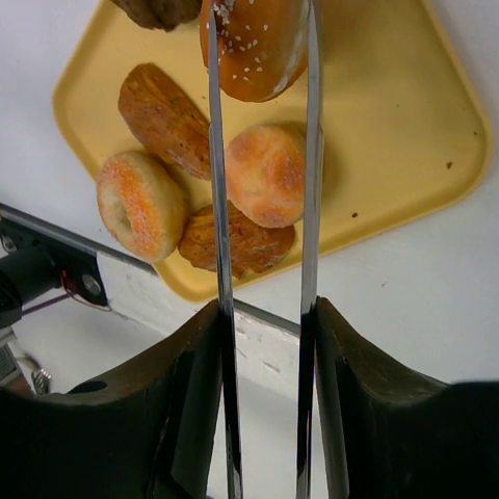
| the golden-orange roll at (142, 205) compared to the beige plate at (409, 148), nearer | The beige plate. |
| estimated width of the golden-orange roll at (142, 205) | 8 cm. |
